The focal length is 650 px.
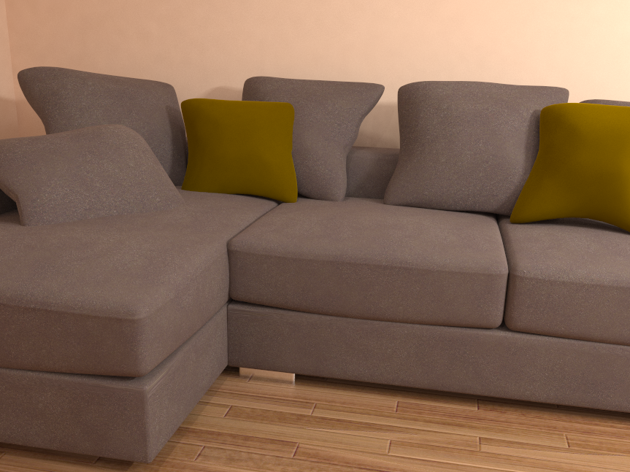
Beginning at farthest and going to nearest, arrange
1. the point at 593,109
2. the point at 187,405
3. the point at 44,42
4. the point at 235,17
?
the point at 44,42 > the point at 235,17 > the point at 593,109 > the point at 187,405

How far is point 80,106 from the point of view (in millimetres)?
2962

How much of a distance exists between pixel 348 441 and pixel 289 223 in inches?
34.4

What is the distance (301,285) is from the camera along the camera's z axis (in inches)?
90.7

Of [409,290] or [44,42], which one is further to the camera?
[44,42]

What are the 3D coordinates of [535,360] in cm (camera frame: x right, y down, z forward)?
(76, 43, 220)

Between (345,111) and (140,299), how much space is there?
1.65 m

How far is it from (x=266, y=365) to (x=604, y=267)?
4.08 feet

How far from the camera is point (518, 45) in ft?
10.8

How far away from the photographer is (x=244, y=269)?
92.2 inches

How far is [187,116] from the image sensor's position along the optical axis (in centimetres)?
313

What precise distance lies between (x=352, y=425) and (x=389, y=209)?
1.01 m

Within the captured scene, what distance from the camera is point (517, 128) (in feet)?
9.14

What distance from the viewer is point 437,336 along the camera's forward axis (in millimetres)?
2252

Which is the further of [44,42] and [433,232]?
[44,42]

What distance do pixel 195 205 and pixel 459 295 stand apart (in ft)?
3.84

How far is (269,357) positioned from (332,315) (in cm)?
30

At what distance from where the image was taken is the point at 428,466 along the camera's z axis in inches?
76.9

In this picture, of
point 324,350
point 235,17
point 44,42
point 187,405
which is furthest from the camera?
point 44,42

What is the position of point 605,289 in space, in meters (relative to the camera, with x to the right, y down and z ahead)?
(0.95, 0.17, 2.08)

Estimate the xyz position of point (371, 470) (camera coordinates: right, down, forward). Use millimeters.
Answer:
(172, 708, 1929)

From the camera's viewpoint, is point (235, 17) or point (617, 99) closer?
point (617, 99)

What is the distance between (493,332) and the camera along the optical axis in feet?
7.26
